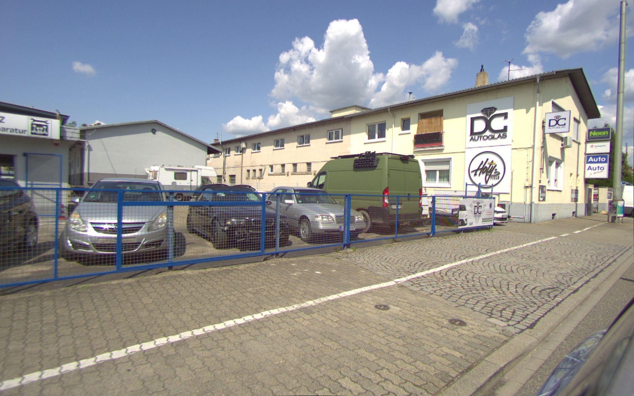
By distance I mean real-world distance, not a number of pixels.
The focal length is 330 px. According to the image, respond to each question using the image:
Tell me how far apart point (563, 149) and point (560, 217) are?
3.84m

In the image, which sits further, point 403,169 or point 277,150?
point 277,150

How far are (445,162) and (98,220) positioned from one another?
64.2 ft

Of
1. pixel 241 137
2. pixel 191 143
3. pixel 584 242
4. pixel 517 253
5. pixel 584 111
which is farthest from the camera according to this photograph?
pixel 241 137

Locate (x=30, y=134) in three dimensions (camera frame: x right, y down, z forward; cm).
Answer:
(-905, -186, 1050)

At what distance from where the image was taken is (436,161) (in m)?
21.2

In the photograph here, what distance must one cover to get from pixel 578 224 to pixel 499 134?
575 centimetres

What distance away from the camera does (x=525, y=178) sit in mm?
17198

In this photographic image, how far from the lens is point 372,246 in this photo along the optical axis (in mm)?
8078

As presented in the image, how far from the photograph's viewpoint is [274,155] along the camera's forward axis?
35061 mm

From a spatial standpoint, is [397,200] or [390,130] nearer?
[397,200]

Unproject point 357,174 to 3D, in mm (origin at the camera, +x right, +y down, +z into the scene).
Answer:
(1509, -648, 11080)

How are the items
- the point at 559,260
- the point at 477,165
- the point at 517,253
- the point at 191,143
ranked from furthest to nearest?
the point at 191,143 → the point at 477,165 → the point at 517,253 → the point at 559,260

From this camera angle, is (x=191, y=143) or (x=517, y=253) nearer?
(x=517, y=253)

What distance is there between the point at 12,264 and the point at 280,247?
4.83m

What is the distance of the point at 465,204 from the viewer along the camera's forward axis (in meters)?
11.4

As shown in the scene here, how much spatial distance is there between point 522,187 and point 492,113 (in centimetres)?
428

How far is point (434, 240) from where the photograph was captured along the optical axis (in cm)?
934

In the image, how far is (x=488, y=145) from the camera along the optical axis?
18553mm

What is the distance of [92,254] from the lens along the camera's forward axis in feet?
17.4

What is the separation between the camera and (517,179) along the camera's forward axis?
1749cm

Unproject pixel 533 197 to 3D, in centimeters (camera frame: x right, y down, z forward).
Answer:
(1139, 17, 1690)

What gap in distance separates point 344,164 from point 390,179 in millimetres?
2013
